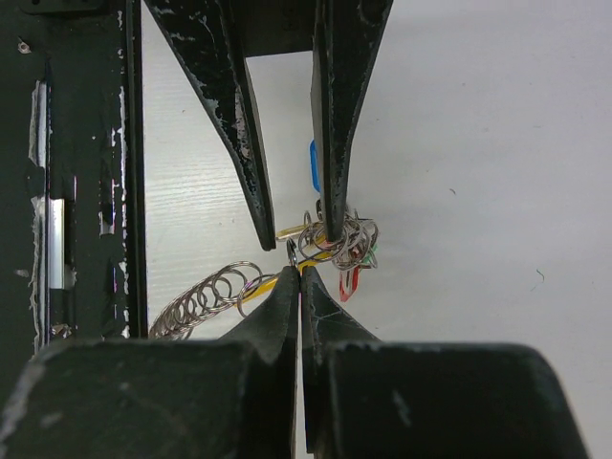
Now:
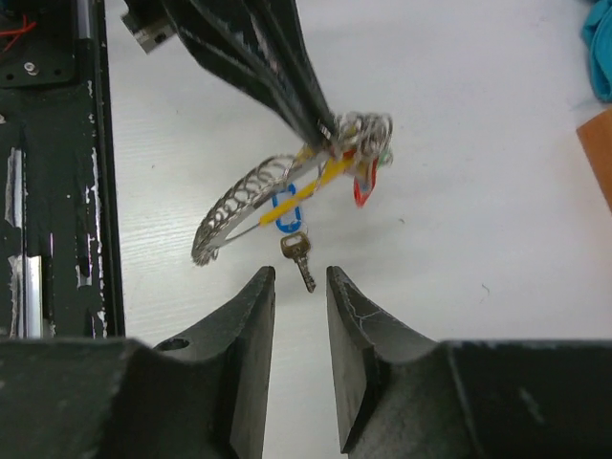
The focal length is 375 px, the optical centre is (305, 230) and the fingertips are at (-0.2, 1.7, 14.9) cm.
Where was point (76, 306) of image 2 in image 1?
[98, 254]
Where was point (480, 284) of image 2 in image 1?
[534, 270]
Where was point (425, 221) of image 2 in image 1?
[478, 193]
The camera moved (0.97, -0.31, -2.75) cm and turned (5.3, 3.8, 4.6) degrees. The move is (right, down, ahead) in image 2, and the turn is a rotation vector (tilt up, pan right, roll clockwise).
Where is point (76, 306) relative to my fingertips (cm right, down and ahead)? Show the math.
Match in image 1: (98, 254)
Lens distortion: small
With the camera's turn undone = (98, 254) rotated by (-5.3, -3.8, -4.6) degrees = (66, 309)
Disparity in x = 66 - 76 = -10 px
Pixels from centre = 66 - 305 = -239 px
Depth = (focal length × move right - pixels from centre × move ahead) / disparity = (375 × 0.97 - (-239) × (-2.75)) / (-10) = (363.75 - 657.25) / (-10) = -293.5 / (-10) = 29.4 cm
Right of the camera ≈ -18.2 cm
Down from the camera ≈ 6.0 cm
Offset = (right, down, depth) - fingertips = (-18.2, 6.0, 29.4) - (-0.2, 1.7, 14.9) = (-18.0, 4.3, 14.5) cm
Would the fingertips close on that exact spot? no
